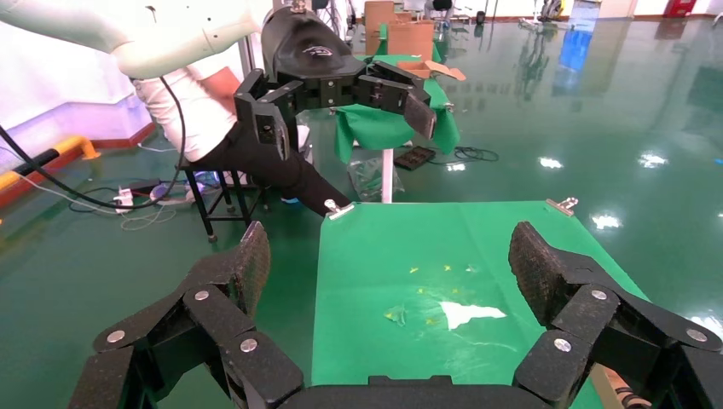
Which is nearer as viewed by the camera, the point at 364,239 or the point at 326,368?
the point at 326,368

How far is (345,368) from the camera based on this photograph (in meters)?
0.51

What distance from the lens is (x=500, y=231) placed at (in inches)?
29.87

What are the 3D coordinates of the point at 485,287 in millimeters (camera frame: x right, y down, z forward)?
(207, 134, 631)

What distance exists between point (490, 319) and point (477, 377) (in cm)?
10.8

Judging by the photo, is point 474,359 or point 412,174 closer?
point 474,359

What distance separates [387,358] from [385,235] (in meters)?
0.28

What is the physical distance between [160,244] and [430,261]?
1559 mm

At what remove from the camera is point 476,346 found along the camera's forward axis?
0.54 m

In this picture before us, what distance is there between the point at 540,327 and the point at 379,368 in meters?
0.25

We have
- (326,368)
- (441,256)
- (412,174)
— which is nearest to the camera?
(326,368)

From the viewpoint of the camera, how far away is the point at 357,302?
606 millimetres

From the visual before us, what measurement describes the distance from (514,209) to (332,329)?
1.624 feet

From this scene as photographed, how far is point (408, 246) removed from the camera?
0.72 metres

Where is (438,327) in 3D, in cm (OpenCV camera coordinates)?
(11.3, 18.0, 56.3)

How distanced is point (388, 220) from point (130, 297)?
129.2 centimetres

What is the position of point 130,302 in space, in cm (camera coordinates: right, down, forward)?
(-94.5, 37.9, 149.6)

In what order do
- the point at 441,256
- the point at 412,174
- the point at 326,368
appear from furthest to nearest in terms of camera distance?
the point at 412,174
the point at 441,256
the point at 326,368

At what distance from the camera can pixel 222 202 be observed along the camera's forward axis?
6.660 feet

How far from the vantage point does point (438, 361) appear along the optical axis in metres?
0.52

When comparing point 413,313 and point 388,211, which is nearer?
point 413,313

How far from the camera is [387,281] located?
64.5cm

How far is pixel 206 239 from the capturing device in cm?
180.9
